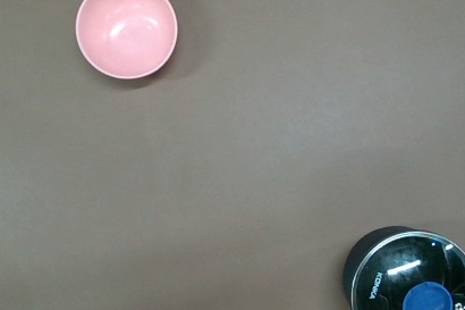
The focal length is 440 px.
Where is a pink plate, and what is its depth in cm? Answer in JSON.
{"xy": [126, 17], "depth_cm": 63.0}
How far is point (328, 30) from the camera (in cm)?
64.8
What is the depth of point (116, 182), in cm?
64.8
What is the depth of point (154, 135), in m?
0.647
